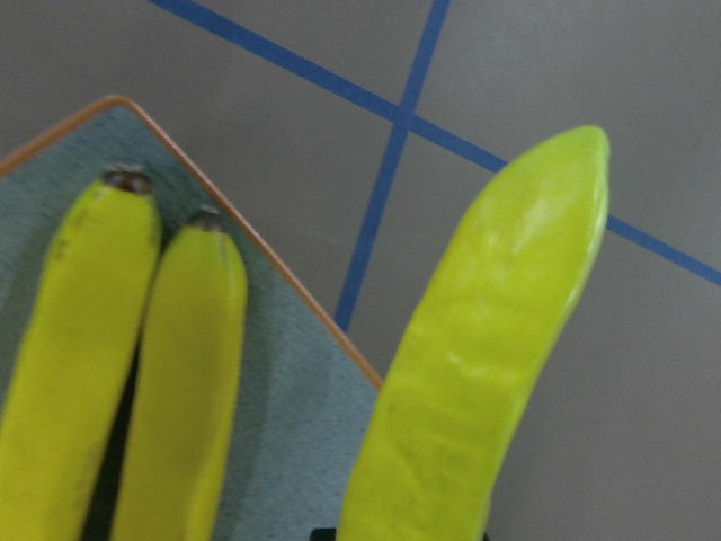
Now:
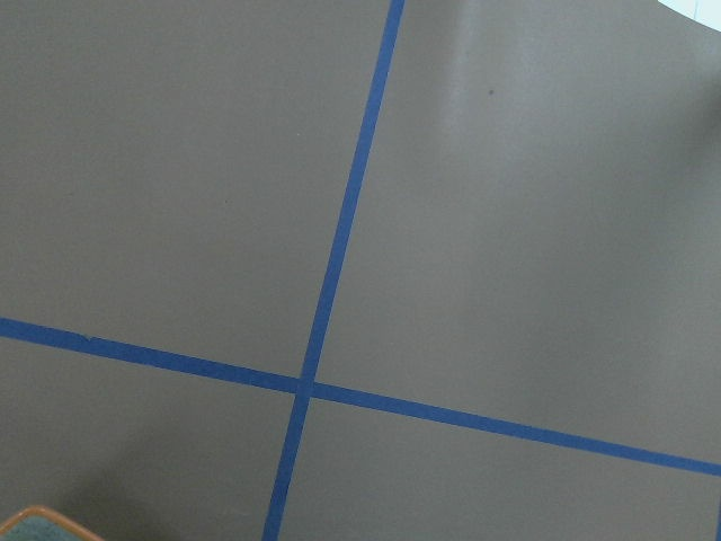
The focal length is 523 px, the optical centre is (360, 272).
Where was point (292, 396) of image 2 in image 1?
[392, 125]
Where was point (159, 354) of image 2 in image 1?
[255, 38]
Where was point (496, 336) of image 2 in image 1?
[606, 118]
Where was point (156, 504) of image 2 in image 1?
[238, 208]
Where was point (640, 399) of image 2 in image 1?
out of view
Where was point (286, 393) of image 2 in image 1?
[387, 121]
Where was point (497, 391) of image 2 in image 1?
hidden
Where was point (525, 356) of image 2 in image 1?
[632, 148]
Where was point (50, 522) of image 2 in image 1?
[148, 125]
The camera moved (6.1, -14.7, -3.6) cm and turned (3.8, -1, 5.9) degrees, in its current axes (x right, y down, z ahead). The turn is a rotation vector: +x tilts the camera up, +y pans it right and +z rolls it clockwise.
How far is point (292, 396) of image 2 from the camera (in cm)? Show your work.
In image 1: (392, 125)
Lens distortion: small
With the camera's turn undone = (392, 125) rotated by (-3.8, 1, -5.9) degrees = (387, 159)
Parallax in y = 159 - 396 = -237 px
Pixels from centre = 159 - 272 = -113 px
Depth = (focal length × move down - pixels from centre × move ahead) / parallax = (523 × (-14.7) - (-113) × (-3.6)) / (-237) = (-7688.1 - 406.8) / (-237) = -8094.9 / (-237) = 34.2 cm
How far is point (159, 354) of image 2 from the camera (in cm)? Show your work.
In image 1: (255, 38)
Lens distortion: small
With the camera's turn undone = (255, 38) rotated by (-3.8, 1, -5.9) degrees = (246, 90)
Parallax in y = 90 - 354 = -264 px
Pixels from centre = 90 - 272 = -182 px
Depth = (focal length × move down - pixels from centre × move ahead) / parallax = (523 × (-14.7) - (-182) × (-3.6)) / (-264) = (-7688.1 - 655.2) / (-264) = -8343.3 / (-264) = 31.6 cm
